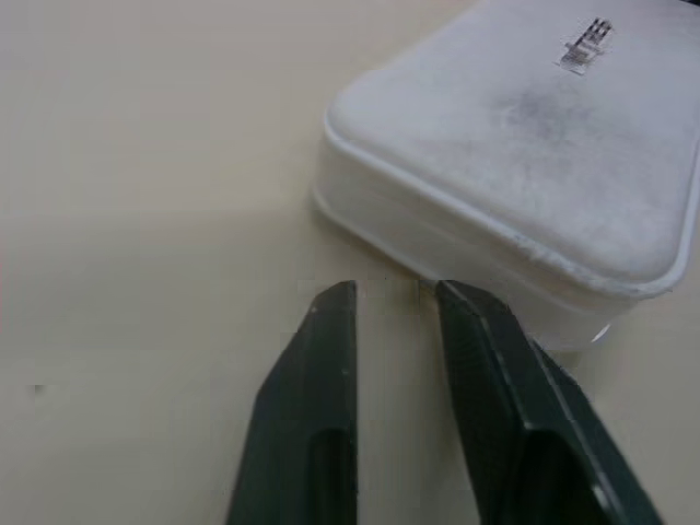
distance from camera to the surface at (405, 271)?
[A] 115 millimetres [B] 70 millimetres

[A]

distance from camera to the surface at (461, 73)?
[A] 26 millimetres [B] 55 millimetres [C] 113 millimetres

[C]

distance from camera to the surface at (263, 241)?
[A] 74 millimetres [B] 115 millimetres [C] 179 millimetres

[B]

